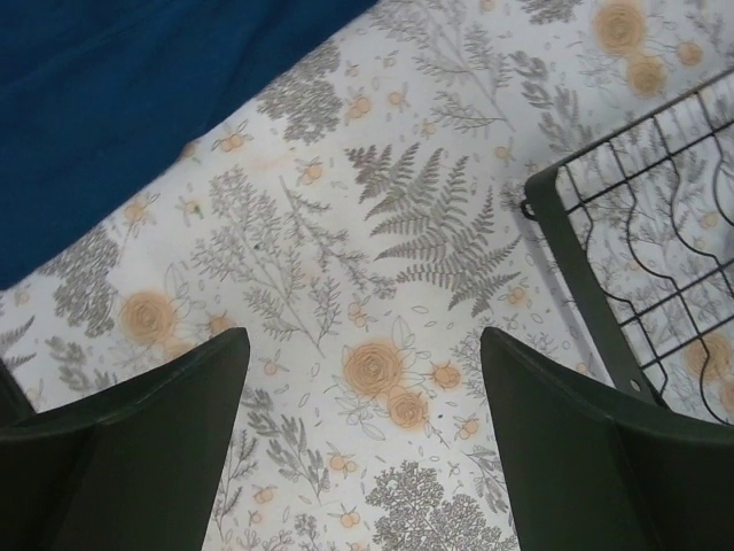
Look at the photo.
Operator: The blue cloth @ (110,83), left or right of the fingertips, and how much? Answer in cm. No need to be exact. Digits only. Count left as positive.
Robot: +18
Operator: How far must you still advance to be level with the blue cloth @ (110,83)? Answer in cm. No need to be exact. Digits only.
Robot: 22
